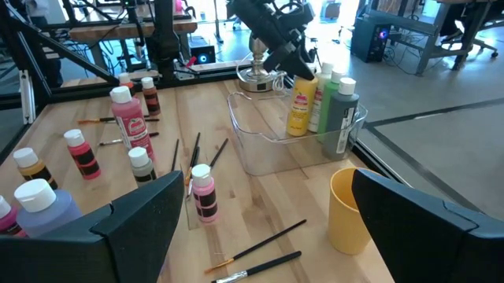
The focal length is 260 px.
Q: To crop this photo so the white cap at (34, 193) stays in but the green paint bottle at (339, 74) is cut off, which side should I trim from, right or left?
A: right
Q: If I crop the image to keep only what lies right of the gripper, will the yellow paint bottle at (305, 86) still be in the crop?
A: yes
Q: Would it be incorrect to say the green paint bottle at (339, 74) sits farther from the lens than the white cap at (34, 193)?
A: no
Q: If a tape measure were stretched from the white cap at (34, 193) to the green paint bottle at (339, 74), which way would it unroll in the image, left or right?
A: right
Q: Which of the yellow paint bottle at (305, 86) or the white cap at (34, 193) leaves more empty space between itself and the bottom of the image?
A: the yellow paint bottle
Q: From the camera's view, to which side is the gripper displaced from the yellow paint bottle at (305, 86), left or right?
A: left
